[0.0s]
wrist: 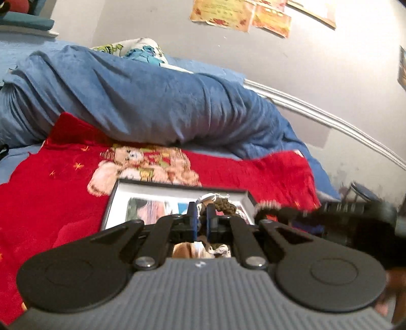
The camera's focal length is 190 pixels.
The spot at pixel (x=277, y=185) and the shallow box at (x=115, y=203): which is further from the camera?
The spot at pixel (x=277, y=185).
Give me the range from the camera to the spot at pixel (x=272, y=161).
Maybe 707 millimeters.
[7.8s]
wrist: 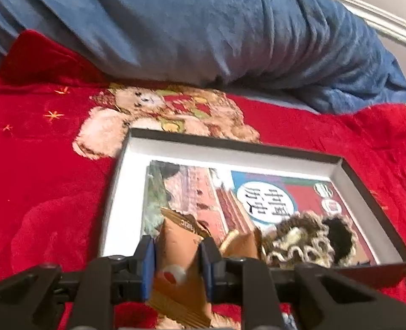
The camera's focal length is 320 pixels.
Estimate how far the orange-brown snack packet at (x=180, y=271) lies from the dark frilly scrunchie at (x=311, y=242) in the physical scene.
Close to 194 millimeters.
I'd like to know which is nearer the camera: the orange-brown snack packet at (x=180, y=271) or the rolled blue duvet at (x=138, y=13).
The orange-brown snack packet, by the look of it.
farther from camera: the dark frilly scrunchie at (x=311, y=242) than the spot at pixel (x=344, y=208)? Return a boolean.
false
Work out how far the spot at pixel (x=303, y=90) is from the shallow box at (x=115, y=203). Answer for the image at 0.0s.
Estimated: 1270 millimeters.
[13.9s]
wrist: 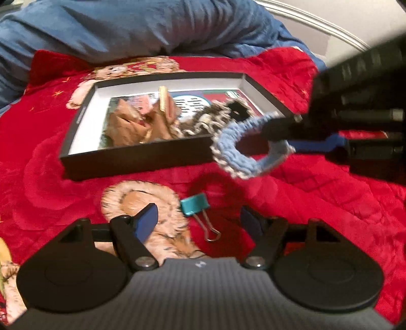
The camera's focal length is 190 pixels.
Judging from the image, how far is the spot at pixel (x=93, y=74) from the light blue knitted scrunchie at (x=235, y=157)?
508 millimeters or so.
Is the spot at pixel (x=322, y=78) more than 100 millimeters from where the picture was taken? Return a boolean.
false
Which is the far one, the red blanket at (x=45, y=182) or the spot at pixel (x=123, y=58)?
Looks like the spot at pixel (x=123, y=58).
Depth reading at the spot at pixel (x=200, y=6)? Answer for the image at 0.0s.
It's 911 millimeters away.
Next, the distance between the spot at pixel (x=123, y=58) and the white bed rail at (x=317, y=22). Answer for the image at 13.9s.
Roughly 1180 millimeters.
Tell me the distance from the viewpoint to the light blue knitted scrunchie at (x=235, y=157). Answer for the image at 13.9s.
I'd estimate 138 millimeters.
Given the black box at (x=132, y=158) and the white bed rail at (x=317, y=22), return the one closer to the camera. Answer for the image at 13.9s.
I'd say the black box.
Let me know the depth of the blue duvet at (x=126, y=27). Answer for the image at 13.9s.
The depth is 412 millimeters.
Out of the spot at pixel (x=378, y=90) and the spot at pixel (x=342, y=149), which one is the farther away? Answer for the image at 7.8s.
It would be the spot at pixel (x=378, y=90).
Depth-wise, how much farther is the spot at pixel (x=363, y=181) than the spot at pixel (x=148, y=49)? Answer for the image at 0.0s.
474 millimeters farther.
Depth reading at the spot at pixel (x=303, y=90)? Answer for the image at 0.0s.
Depth: 1085 millimeters.
